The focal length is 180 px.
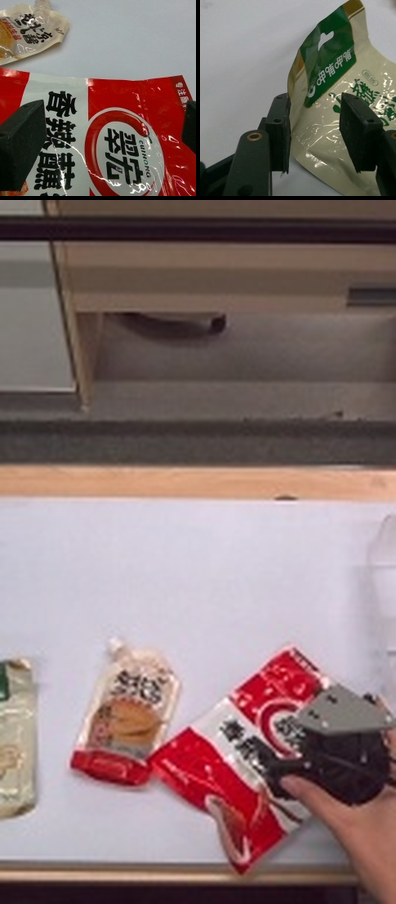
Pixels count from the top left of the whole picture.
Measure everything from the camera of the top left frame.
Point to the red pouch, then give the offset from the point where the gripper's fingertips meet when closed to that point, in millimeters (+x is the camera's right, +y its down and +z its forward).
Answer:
(113, 122), offset (5, 16, 45)

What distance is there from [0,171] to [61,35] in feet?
0.59

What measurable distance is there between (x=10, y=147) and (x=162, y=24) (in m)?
0.28

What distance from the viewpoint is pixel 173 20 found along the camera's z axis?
284 mm

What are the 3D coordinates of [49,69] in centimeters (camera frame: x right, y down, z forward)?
(-5.2, -3.1, 18.9)

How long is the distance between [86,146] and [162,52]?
162 mm

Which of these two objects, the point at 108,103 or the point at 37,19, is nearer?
the point at 108,103

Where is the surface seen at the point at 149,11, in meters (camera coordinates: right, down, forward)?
(0.086, -0.143, 0.292)

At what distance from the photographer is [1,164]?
0.06m

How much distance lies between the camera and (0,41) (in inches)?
7.21

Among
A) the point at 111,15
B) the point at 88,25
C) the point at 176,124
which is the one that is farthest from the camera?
the point at 111,15

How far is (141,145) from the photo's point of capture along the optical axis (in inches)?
5.79

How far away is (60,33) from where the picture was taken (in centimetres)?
21.2

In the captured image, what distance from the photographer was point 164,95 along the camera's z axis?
17.8cm

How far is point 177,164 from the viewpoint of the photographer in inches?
5.46

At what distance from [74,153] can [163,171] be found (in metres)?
0.07

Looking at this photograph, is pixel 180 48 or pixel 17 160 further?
pixel 180 48

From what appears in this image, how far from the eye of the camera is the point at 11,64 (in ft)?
0.61
